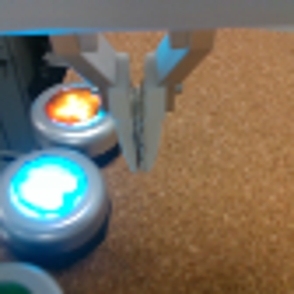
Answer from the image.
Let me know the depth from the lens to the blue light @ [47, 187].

21.6 centimetres

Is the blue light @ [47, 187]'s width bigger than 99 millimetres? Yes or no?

no

